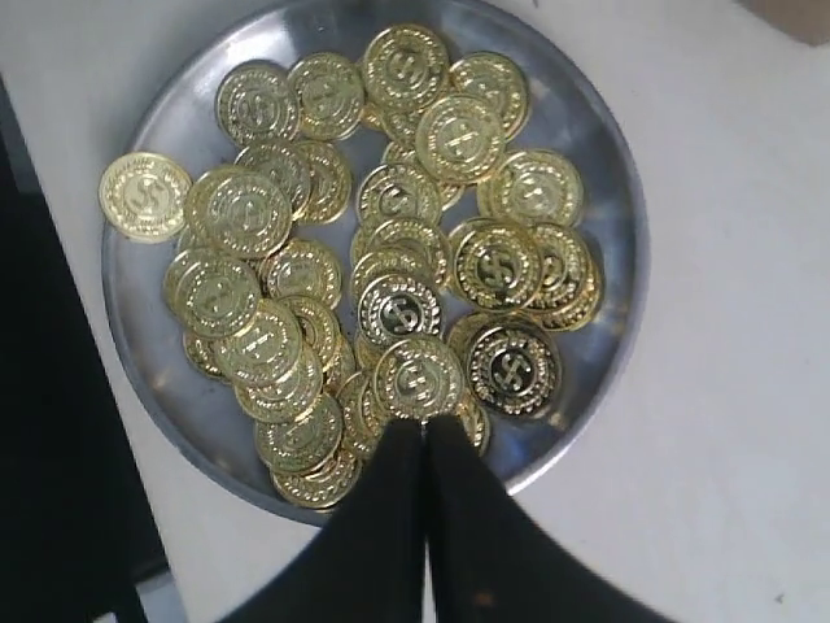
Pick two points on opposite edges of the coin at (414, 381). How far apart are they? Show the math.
Actual span ≈ 3.3 cm
Endpoints: (375, 395), (459, 365)
Apparent span = √((459 - 375)² + (395 - 365)²) = 89 px
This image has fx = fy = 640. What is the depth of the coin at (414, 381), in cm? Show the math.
Depth = focal length · actual span / apparent span = 640 · 3.3 / 89 = 23.7 cm
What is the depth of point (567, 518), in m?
0.23
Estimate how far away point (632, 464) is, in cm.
23.0
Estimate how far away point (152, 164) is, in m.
0.25
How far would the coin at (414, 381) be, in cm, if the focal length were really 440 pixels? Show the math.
Depth = focal length · actual span / apparent span = 440 · 3.3 / 89 = 16.3 cm
